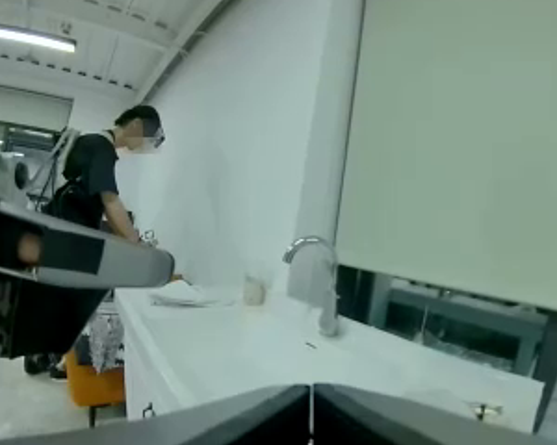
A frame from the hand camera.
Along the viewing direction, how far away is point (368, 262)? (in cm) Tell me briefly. Estimated at 91 centimeters.
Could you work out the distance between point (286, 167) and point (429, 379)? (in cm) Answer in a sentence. My estimate is 83 centimeters.
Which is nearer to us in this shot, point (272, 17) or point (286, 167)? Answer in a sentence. Point (286, 167) is in front.
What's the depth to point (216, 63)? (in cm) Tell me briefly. Looks like 187 centimeters.
